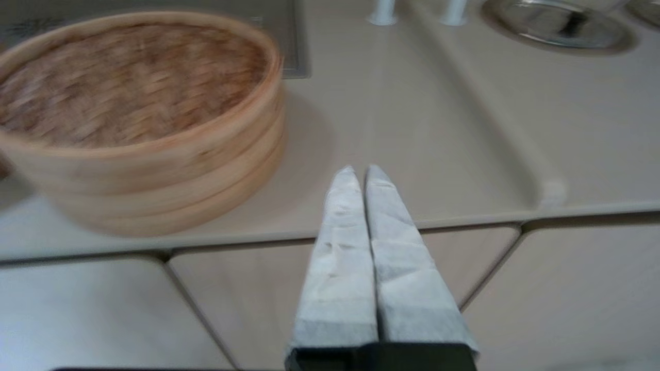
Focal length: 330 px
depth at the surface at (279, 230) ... 319 mm
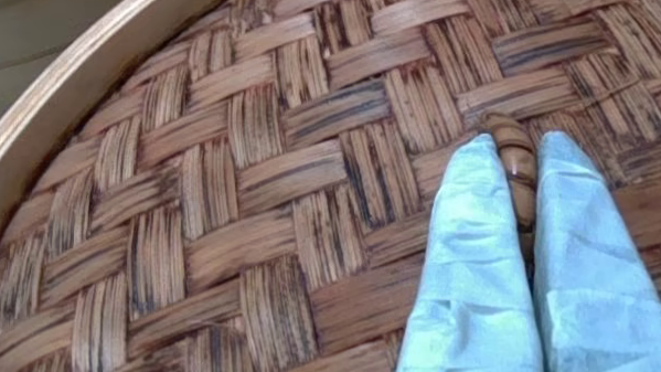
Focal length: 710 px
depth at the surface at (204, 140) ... 191 mm
